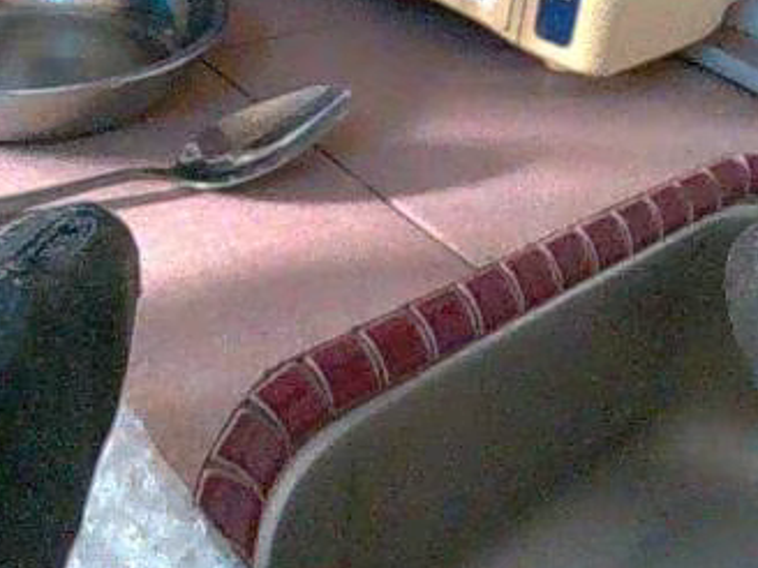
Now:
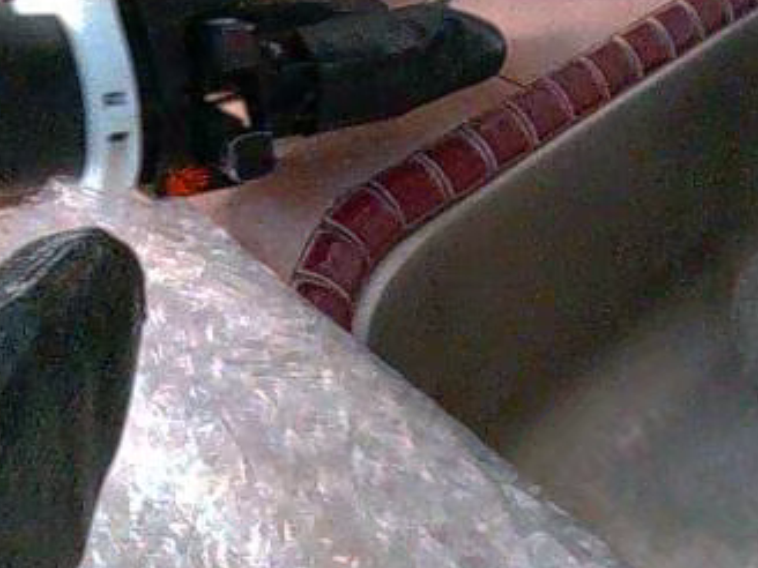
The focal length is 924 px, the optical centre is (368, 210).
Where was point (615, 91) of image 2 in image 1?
[569, 283]
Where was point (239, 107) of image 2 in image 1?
moved
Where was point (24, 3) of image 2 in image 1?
moved
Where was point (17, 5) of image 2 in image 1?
moved
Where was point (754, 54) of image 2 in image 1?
[707, 257]
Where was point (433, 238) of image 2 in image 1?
[359, 425]
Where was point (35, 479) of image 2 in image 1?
on the gripper
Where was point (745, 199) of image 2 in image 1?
[675, 392]
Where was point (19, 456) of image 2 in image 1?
on the gripper
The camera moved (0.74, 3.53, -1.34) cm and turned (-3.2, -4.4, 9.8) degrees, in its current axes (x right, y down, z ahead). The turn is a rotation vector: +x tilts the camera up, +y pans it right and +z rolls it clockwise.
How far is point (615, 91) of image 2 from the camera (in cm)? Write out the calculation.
Match in image 1: (569, 283)
Lens distortion: small
Corrected for the turn = (569, 283) rotated by (3.2, 4.4, -9.8) degrees = (649, 190)
Shift in y = 190 - 91 = 99 px
Pixels from centre = 190 - 210 = -20 px
Depth = (focal length * move down - pixels from centre * move ahead) / shift = (924 * 3.53 - (-20) * (-1.34)) / 99 = (3261.72 - 26.8) / 99 = 3234.92 / 99 = 32.7 cm
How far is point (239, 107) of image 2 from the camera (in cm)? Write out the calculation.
Match in image 1: it moved, so can't triangulate
Depth by eye ≈ 23.5 cm
